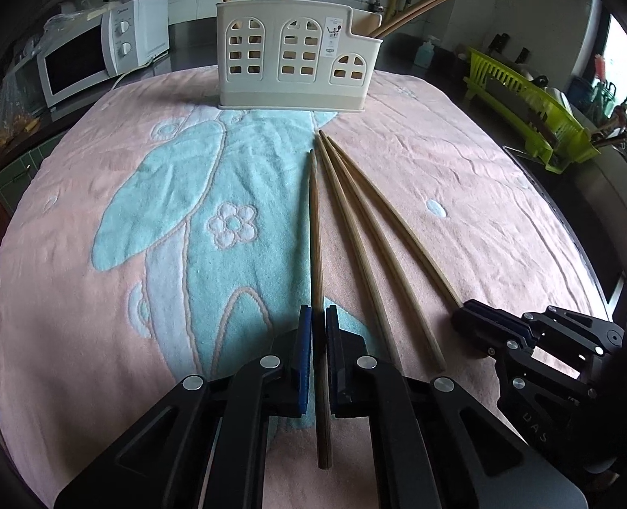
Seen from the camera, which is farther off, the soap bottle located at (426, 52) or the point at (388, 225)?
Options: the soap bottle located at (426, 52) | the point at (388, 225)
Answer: the soap bottle located at (426, 52)
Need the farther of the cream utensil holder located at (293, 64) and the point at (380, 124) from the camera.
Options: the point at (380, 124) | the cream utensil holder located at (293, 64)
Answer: the point at (380, 124)
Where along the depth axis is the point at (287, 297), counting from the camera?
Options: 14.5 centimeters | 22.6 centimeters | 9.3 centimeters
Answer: 14.5 centimeters
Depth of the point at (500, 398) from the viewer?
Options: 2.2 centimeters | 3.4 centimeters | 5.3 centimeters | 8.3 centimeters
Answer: 8.3 centimeters
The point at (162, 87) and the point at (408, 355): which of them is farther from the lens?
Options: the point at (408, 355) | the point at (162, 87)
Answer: the point at (162, 87)
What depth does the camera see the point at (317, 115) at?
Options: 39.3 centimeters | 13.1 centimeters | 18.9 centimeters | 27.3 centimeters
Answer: 27.3 centimeters
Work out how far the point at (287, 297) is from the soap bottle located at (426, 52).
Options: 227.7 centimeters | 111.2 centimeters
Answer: 111.2 centimeters
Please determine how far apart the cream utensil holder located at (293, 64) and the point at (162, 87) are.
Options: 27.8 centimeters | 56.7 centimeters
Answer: 27.8 centimeters
